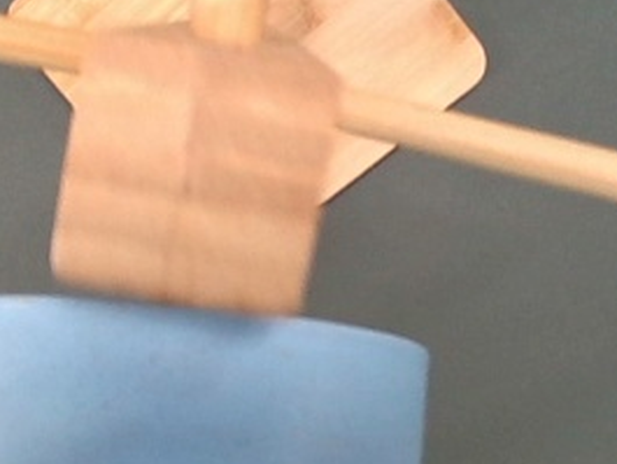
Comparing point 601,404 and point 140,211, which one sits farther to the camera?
point 601,404

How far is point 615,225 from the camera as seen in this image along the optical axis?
449 millimetres

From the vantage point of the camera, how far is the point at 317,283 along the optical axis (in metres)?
0.446

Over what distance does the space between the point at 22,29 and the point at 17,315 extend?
10.0 cm

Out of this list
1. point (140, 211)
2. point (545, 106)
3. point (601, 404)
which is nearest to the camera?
point (140, 211)

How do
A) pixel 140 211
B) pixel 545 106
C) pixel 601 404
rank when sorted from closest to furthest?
pixel 140 211 → pixel 545 106 → pixel 601 404

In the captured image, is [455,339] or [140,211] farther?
[455,339]

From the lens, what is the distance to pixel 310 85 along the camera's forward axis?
8.6cm

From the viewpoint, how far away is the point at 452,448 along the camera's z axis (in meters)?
0.470

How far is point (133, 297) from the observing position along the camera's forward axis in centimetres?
8.8

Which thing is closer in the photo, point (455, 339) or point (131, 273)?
point (131, 273)

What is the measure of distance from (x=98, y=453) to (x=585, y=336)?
0.397 meters

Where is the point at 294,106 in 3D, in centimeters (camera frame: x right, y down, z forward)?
(-0.1, -1.2, 8.4)

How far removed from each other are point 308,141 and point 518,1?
36.3 centimetres

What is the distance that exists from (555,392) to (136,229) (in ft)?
1.359

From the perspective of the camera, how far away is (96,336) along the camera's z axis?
0.097 metres

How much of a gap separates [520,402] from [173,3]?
25.9 cm

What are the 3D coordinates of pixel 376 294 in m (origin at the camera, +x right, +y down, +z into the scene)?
(0.032, 0.031, 0.448)

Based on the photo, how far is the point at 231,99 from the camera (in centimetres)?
8.3

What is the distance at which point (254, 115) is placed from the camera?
0.274 feet

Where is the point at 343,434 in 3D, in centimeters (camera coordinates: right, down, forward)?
(0.4, 2.4, 10.6)

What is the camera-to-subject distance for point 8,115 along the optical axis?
41.6 cm
